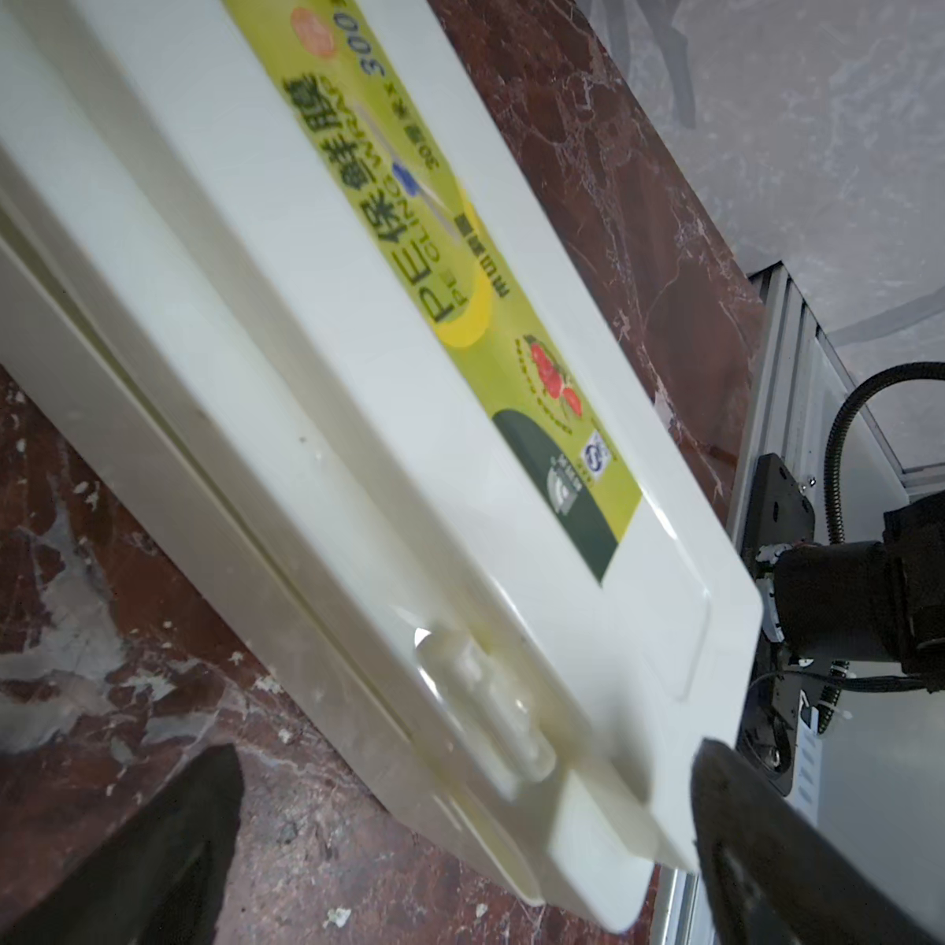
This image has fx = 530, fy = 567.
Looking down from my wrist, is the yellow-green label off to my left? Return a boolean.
True
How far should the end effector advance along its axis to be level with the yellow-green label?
5.7 cm
